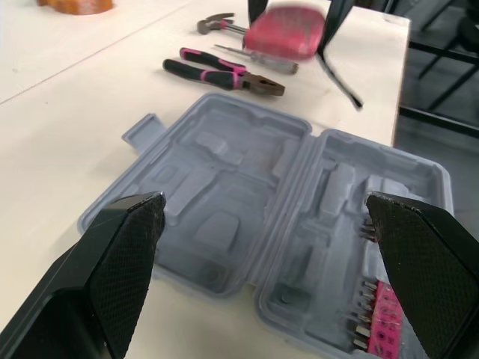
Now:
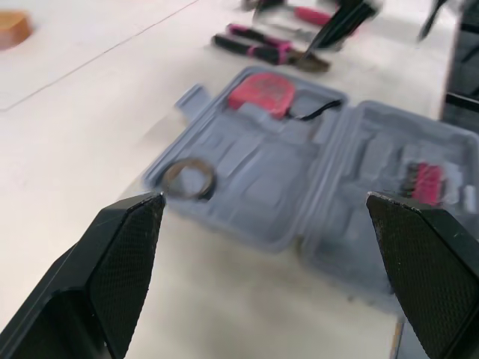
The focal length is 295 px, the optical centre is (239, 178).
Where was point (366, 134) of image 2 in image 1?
[328, 166]
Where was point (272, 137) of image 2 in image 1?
[230, 170]
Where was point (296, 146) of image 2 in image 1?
[254, 179]
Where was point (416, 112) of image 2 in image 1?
[380, 140]
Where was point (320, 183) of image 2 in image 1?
[277, 221]
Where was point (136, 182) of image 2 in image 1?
[74, 225]
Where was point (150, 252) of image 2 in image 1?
on the gripper
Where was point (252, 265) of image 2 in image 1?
[199, 319]
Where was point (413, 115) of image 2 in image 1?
[376, 144]
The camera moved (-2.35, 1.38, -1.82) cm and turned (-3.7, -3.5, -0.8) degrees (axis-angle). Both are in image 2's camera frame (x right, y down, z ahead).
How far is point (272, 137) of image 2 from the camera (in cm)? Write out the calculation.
In image 1: (230, 170)
Lens distortion: small
With the camera's turn undone = (230, 170) rotated by (3.7, 3.5, 0.8) degrees = (248, 151)
Shift in x = 248 - 272 = -24 px
Pixels from centre = 248 - 239 = 9 px
Depth = (focal length * move right - pixels from centre * move ahead) / shift = (295 * (-2.35) - 9 * (-1.82)) / (-24) = (-693.25 - (-16.38)) / (-24) = -676.87 / (-24) = 28.2 cm
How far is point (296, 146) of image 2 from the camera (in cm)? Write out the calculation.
In image 1: (254, 179)
Lens distortion: small
With the camera's turn undone = (254, 179) rotated by (3.7, 3.5, 0.8) degrees = (272, 160)
Shift in x = 272 - 296 = -24 px
Pixels from centre = 272 - 239 = 33 px
Depth = (focal length * move right - pixels from centre * move ahead) / shift = (295 * (-2.35) - 33 * (-1.82)) / (-24) = (-693.25 - (-60.06)) / (-24) = -633.19 / (-24) = 26.4 cm
